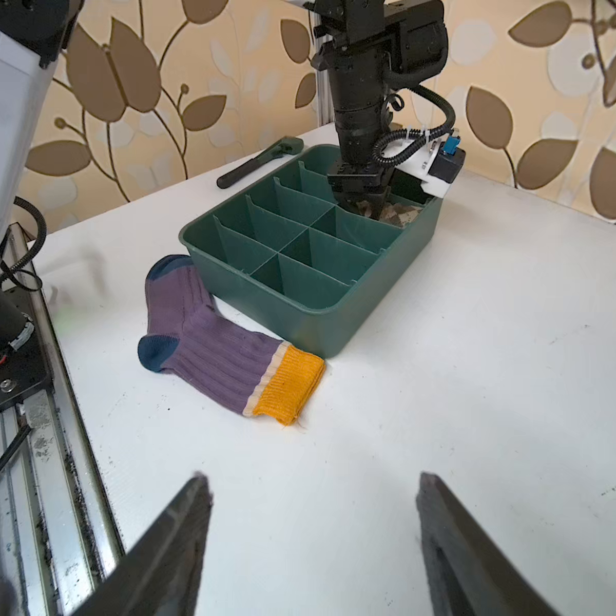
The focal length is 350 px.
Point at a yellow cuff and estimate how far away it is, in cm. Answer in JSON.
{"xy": [288, 383], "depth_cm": 34.6}
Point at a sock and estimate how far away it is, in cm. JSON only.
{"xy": [254, 373], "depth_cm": 36.3}
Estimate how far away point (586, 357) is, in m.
0.361
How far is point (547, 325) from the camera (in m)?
0.394
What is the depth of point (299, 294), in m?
0.415
